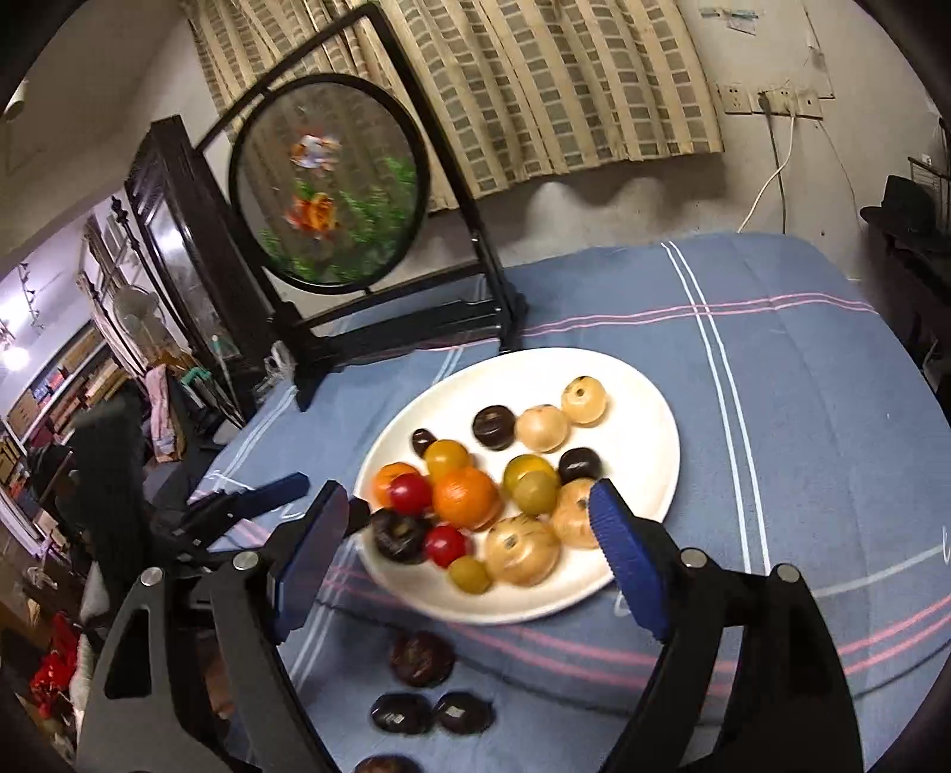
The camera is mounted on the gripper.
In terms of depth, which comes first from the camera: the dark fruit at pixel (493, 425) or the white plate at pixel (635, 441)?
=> The white plate is closest.
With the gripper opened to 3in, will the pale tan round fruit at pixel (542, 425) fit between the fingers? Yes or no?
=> Yes
